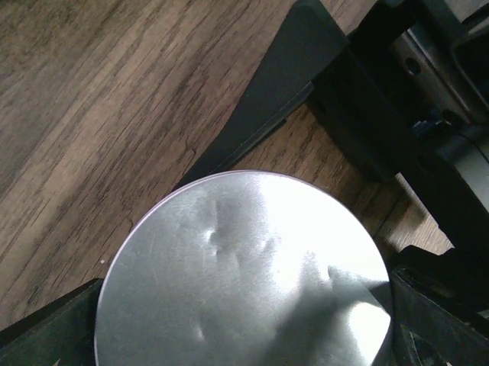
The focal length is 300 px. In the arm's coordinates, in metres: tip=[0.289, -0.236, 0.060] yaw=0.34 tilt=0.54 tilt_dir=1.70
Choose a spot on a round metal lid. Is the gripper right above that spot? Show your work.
Round metal lid: at (248, 268)
Where the gripper would land: (249, 294)
Gap right in the picture ~ -0.002 m
Gap up in the picture ~ 0.010 m
Picture right, in the arm's axes = (cos(yaw), sin(yaw)) = (cos(0.34), sin(0.34)) = (0.943, 0.333)
Picture up, in the arm's axes = (-sin(yaw), cos(yaw)) = (-0.333, 0.943)
Move = gap right * picture right + gap up * picture up = -0.002 * (0.943, 0.333) + 0.010 * (-0.333, 0.943) = (-0.005, 0.009) m
Target = tip + move = (0.289, -0.236) + (-0.005, 0.009) = (0.284, -0.227) m
Length of the move = sqrt((-0.005)**2 + 0.009**2) = 0.010 m
Lined up (within 0.02 m)? 0.010 < 0.02, so yes
